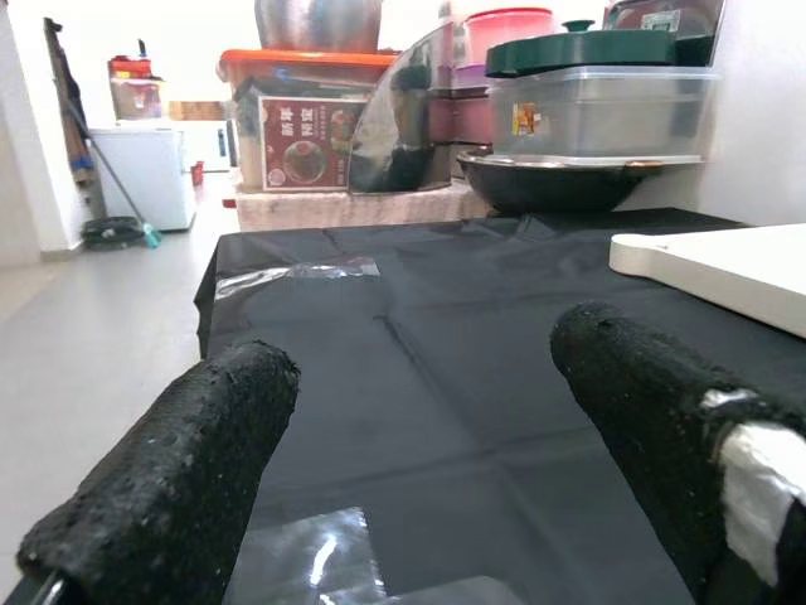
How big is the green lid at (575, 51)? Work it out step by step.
True span ≈ 29.3 cm
Edge pixels: (487, 59), (675, 43)
Apparent span = √((675 - 487)² + (59 - 43)²) = 189 px
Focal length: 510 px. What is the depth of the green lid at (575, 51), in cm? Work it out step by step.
Depth = focal length × true span / apparent span = 510 × 29.3 / 189 = 79.1 cm
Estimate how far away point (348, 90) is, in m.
1.030
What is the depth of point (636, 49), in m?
0.780
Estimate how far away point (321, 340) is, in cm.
39.1
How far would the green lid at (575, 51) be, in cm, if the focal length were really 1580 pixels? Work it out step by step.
Depth = focal length × true span / apparent span = 1580 × 29.3 / 189 = 244.9 cm
